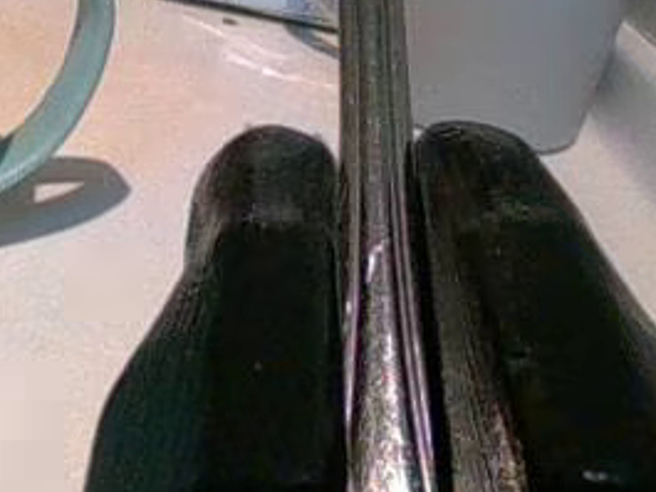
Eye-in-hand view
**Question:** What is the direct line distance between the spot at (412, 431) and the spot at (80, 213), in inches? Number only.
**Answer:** 6.0

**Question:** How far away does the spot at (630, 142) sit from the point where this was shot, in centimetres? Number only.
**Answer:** 31.1

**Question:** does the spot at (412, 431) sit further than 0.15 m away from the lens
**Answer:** No

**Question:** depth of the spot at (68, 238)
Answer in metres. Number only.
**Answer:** 0.206

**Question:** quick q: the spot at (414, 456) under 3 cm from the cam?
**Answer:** No

